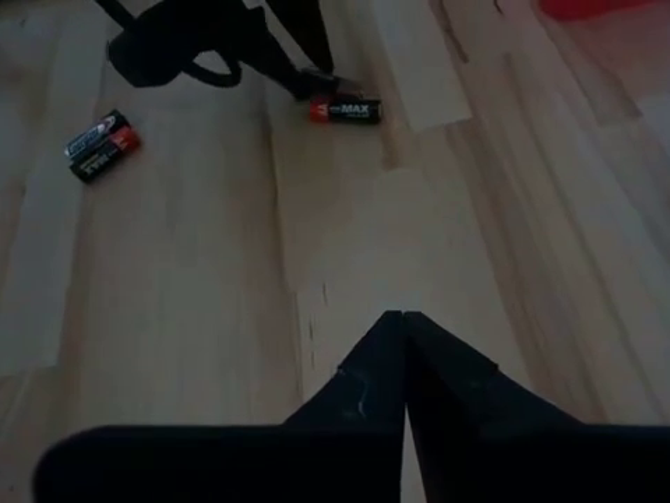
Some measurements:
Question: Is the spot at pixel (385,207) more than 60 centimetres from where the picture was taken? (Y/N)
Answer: N.

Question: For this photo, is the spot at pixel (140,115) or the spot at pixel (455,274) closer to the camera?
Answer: The spot at pixel (455,274).

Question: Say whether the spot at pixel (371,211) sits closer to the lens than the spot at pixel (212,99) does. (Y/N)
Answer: Y.

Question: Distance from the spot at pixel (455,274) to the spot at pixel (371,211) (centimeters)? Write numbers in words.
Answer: Six centimetres.

